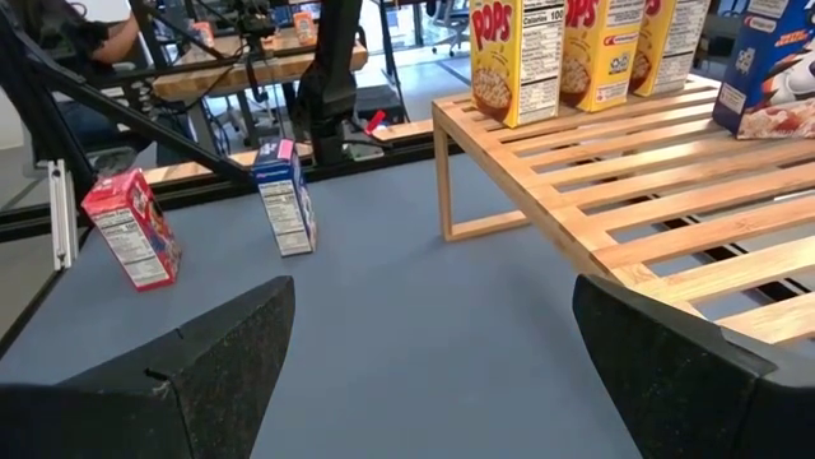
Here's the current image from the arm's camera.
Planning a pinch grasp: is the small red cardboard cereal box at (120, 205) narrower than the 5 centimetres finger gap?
no
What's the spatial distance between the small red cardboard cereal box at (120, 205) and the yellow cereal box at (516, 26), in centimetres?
It's about 41.3 centimetres.
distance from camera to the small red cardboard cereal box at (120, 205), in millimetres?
Its depth is about 422 millimetres.
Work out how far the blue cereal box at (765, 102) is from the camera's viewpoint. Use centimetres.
Roughly 26.2 centimetres from the viewpoint.
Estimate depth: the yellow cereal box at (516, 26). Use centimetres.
Around 29.1 centimetres.
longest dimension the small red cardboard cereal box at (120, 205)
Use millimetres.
131 millimetres.
